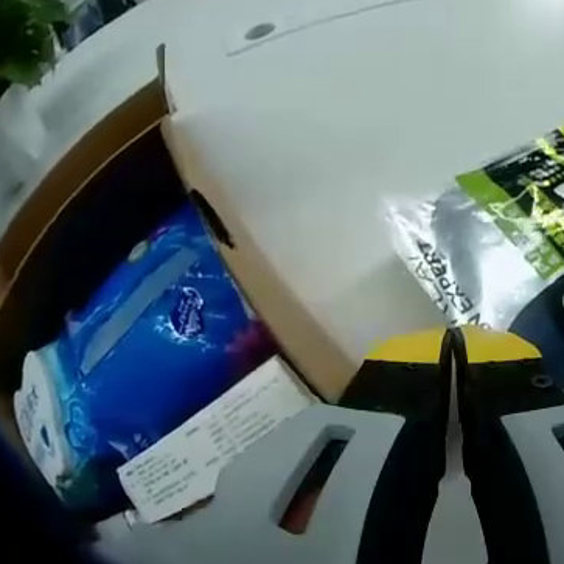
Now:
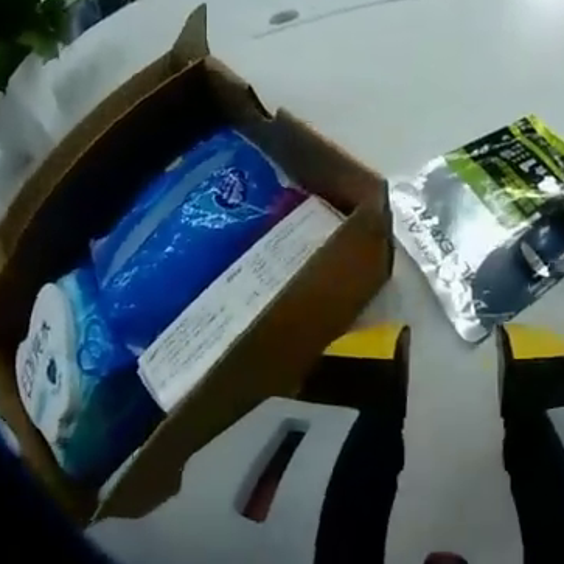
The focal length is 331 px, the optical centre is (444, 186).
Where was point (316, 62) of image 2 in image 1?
[294, 83]
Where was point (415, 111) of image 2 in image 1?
[398, 140]
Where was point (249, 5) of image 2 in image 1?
[233, 16]
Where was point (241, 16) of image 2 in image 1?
[224, 29]
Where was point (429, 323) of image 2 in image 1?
hidden
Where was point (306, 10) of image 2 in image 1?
[290, 20]
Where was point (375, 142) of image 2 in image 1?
[351, 181]
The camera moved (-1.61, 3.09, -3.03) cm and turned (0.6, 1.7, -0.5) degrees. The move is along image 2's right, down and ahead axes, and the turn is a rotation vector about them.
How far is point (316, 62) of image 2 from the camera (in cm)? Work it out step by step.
Match in image 1: (294, 83)
Lens distortion: too large to triangulate
Depth by eye ≈ 29.6 cm
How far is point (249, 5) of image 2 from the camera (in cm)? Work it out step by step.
Match in image 1: (233, 16)
Lens distortion: too large to triangulate
Depth by eye ≈ 38.7 cm
